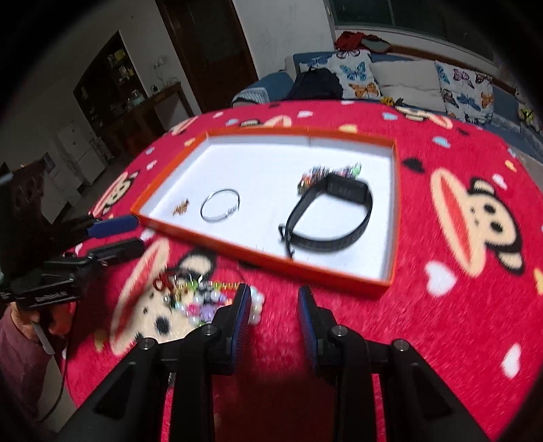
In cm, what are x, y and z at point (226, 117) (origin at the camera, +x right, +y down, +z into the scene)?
(-11.2, -28.9, 44.7)

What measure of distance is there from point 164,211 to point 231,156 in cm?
12.7

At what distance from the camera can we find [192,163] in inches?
12.22

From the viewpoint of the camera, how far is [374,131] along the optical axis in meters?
0.266

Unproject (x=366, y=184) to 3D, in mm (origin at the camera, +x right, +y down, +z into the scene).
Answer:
(85, -46, 172)

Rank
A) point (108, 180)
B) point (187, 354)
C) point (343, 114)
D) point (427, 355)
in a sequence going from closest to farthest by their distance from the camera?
point (187, 354) < point (427, 355) < point (343, 114) < point (108, 180)

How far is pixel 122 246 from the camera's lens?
13.8cm

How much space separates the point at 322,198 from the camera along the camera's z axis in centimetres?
20.4

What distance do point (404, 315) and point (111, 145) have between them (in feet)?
16.140

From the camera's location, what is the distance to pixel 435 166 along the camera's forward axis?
197mm

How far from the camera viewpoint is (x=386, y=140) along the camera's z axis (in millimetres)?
207

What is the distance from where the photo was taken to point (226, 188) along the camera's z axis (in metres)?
0.248

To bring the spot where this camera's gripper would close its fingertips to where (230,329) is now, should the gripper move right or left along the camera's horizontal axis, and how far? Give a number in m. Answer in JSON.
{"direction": "left", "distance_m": 0.019}

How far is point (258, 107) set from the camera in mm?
441

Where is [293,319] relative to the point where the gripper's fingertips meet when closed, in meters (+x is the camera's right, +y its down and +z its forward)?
(0.014, 0.025, 0.013)

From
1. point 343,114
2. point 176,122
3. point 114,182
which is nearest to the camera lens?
point 343,114

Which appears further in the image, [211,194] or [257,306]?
[211,194]

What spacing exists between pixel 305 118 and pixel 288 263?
309 mm

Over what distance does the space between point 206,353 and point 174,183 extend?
282mm

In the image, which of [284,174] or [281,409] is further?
[284,174]

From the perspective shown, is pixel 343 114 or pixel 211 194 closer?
pixel 211 194

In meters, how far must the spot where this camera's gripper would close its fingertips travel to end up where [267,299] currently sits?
0.030

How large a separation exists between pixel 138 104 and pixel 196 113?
30.93 inches

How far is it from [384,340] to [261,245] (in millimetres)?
129

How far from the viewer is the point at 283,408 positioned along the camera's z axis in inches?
4.00

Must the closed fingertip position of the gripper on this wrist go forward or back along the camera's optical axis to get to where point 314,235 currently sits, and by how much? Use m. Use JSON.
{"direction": "forward", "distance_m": 0.051}

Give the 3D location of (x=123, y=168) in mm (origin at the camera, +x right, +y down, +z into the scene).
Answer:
(-2420, -1078, 2626)
